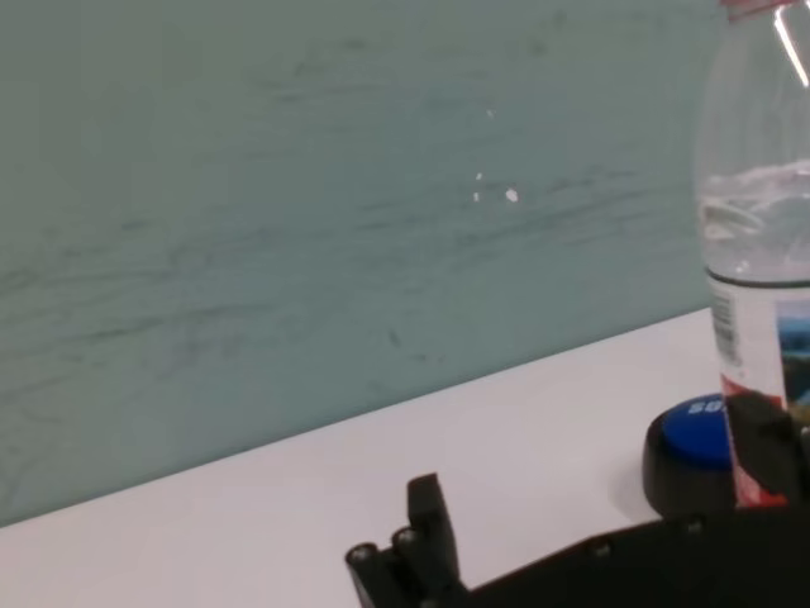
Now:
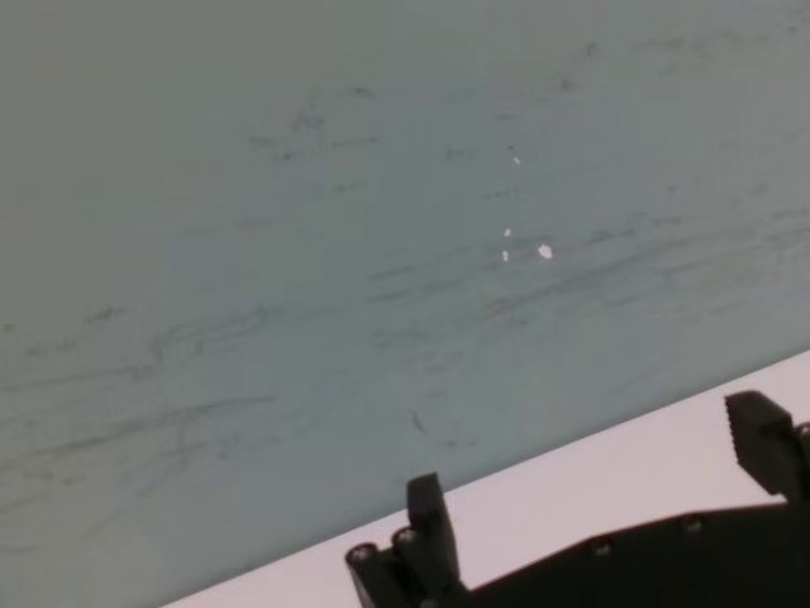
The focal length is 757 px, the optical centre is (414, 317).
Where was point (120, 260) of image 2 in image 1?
[144, 179]
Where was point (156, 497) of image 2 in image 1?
[166, 384]
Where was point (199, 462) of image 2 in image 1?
[204, 358]
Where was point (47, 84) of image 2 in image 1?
[88, 22]
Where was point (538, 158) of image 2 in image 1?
[510, 112]
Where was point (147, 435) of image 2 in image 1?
[161, 330]
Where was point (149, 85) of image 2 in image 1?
[174, 28]
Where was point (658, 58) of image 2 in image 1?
[622, 29]
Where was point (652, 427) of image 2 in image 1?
[595, 354]
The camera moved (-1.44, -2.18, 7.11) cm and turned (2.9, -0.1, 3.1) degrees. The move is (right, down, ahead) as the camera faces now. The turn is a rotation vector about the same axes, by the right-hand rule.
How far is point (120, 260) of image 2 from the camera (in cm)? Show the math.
Match in image 1: (144, 179)
Lens distortion: small
Without the rotation = (144, 179) rotated by (-2.9, 0.1, -3.1) degrees = (141, 233)
Disparity in y = 233 - 260 = -27 px
Pixels from centre = 233 - 317 = -84 px
Depth = (focal length * move down - pixels from centre * move ahead) / disparity = (757 * (-2.18) - (-84) * 7.11) / (-27) = (-1650.26 - (-597.24)) / (-27) = -1053.02 / (-27) = 39.0 cm
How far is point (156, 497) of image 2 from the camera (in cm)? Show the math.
Match in image 1: (166, 384)
Lens distortion: small
Without the rotation = (166, 384) rotated by (-2.9, 0.1, -3.1) degrees = (171, 436)
Disparity in y = 436 - 497 = -61 px
Pixels from centre = 436 - 317 = 119 px
Depth = (focal length * move down - pixels from centre * move ahead) / disparity = (757 * (-2.18) - 119 * 7.11) / (-61) = (-1650.26 - 846.09) / (-61) = -2496.35 / (-61) = 40.9 cm
